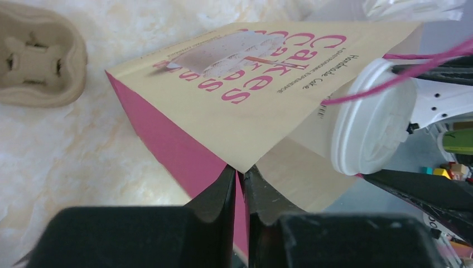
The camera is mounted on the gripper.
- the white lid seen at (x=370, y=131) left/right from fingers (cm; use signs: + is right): 8.7
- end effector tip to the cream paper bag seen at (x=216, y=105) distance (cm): 5.2
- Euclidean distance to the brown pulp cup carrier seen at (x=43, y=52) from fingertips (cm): 30.0
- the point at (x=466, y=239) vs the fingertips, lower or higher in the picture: lower
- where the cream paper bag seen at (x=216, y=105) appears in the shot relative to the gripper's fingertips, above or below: above
